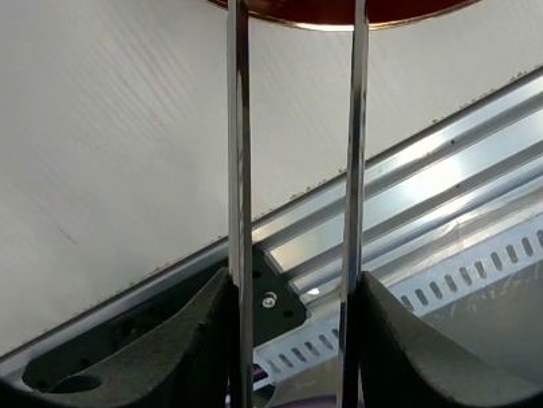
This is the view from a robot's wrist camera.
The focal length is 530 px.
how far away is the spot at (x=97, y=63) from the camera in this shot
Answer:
0.273 m
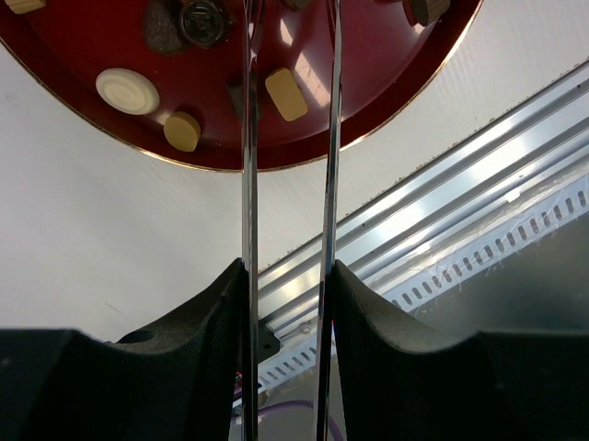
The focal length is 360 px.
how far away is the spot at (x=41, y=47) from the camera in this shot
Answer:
0.218 m
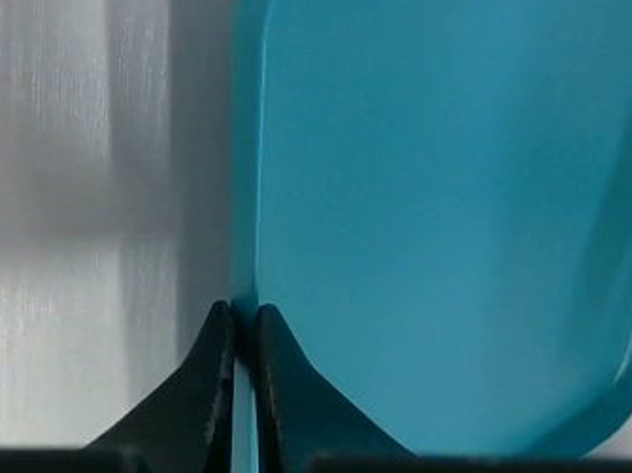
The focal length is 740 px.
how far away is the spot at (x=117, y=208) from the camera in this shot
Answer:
0.153 m
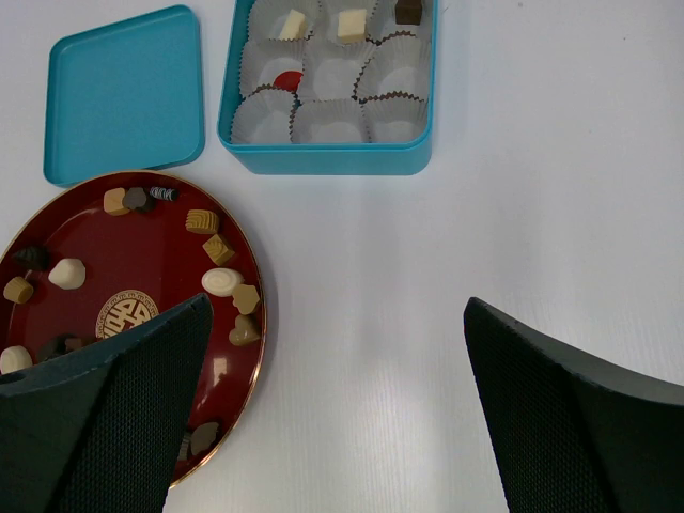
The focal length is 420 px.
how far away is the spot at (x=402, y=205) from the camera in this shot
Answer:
0.376 m
